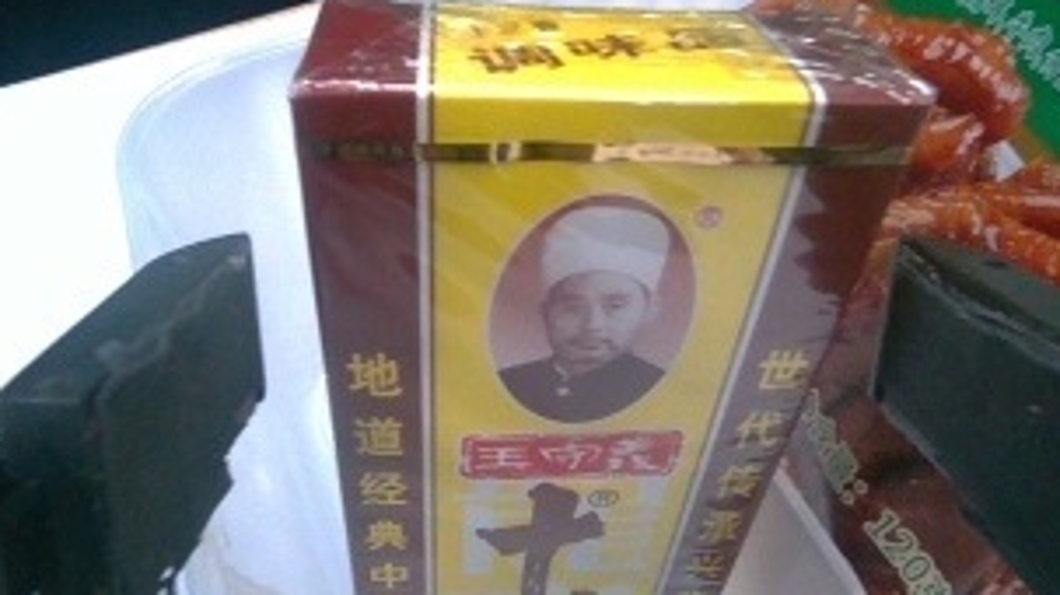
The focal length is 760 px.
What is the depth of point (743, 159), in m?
0.072
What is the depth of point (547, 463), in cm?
9.7
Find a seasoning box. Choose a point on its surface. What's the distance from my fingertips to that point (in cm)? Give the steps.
Where the fingertips would meet: at (562, 274), depth ≈ 11.2 cm
Seasoning box: at (603, 176), depth ≈ 7.2 cm
Forward = object depth − fingertip depth = 7.2 − 11.2 = -4.0 cm
Right of the fingertips ≈ 0.1 cm
Down from the fingertips ≈ -1.2 cm
Straight-line distance = √(forward² + right² + down²) = √((-4.0)² + 0.1² + (-1.2)²) = 4.2 cm
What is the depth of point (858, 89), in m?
0.067
